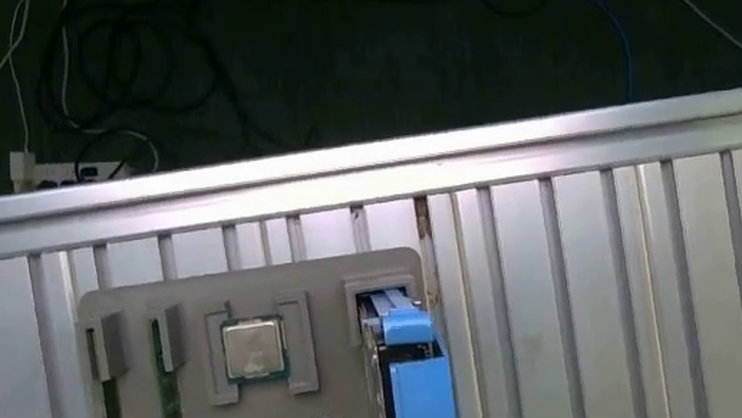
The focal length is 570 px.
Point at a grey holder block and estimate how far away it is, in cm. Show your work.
Position in the image: (290, 303)
Edges: (289, 292), (305, 392)
Size in the image = √((305 − 289)² + (392 − 292)²) = 101 px
Physical size ≈ 6.0 cm
Distance = focal length × physical size / size in the image = 570 × 6.0 / 101 = 33.9 cm
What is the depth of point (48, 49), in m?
1.170
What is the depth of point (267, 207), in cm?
35.0
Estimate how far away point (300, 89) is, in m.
1.175
